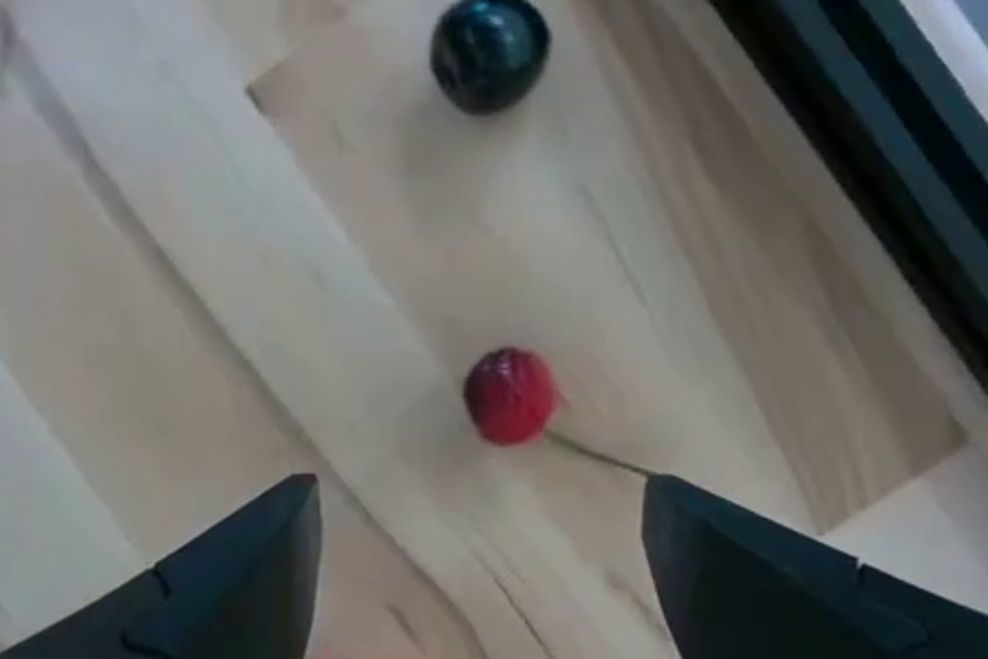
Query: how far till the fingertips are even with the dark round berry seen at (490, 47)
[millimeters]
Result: Looks like 65 mm.
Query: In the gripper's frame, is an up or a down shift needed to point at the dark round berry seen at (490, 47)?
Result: The gripper should go up.
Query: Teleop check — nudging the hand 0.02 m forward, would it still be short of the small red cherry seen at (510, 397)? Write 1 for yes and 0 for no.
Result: 1
